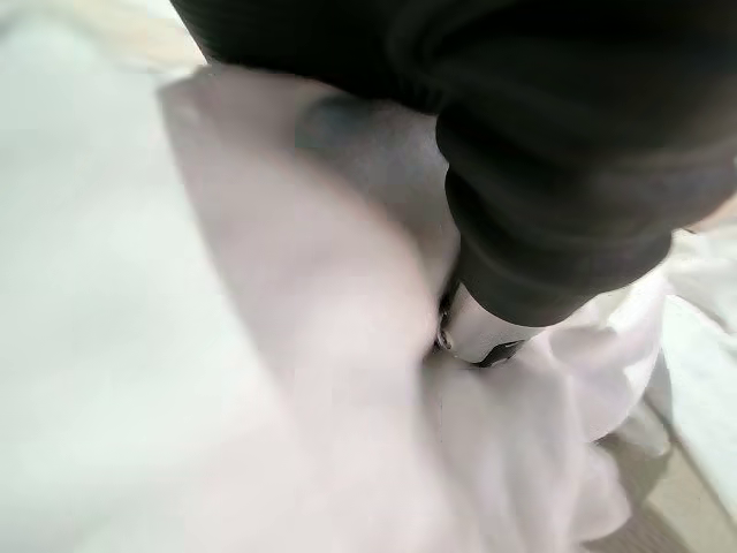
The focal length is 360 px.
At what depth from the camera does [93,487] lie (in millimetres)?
79

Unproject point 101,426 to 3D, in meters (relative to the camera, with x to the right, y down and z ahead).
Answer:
(-0.063, 0.030, 0.083)

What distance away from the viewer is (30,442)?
8.0 cm

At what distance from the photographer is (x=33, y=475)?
7.7 cm

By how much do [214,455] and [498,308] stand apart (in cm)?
7.4

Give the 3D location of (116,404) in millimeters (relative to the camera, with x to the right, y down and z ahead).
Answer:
(-61, 26, 85)

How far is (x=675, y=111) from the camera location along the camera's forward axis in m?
0.043

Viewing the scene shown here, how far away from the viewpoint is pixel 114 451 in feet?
0.268

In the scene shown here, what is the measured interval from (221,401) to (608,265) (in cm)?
8.7

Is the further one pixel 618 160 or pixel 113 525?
pixel 113 525

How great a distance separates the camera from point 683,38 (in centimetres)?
3.7

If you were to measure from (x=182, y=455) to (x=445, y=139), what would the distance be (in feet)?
0.289

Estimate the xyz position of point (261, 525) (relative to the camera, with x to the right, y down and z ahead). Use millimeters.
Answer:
(-26, 53, 84)

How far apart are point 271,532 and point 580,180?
0.095 metres

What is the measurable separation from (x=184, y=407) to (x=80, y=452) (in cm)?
2.3

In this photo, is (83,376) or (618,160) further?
(83,376)

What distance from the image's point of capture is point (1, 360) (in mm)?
86

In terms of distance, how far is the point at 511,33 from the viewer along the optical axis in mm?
45

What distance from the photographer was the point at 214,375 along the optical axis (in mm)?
91

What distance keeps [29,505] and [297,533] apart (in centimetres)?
5.7
